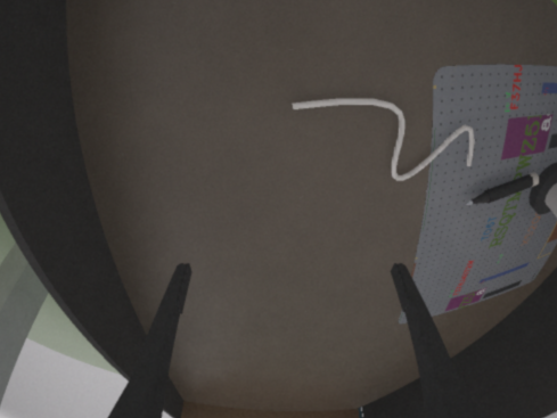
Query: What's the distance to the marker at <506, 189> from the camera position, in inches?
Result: 11.4 inches.
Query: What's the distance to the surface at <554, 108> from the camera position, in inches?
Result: 8.8 inches.
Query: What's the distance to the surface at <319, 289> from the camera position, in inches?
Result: 17.4 inches.
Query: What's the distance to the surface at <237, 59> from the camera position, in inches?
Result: 8.6 inches.
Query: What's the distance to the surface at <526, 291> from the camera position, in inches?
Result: 20.6 inches.
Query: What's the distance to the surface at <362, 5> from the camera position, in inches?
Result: 7.3 inches.
